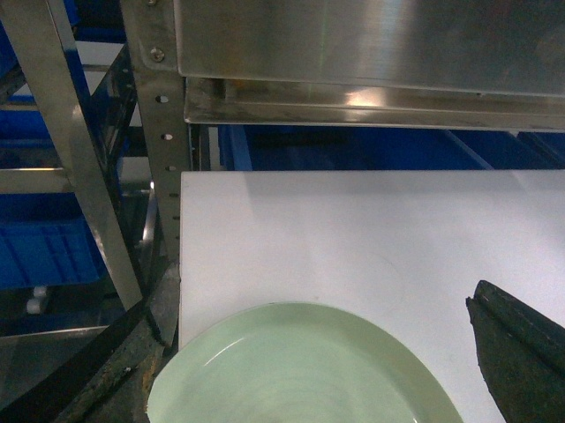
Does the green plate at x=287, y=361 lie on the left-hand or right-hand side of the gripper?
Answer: left
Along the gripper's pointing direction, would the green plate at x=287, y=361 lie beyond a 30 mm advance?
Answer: yes
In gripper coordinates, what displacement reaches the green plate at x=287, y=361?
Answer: 10 mm left, 120 mm down, 71 mm forward
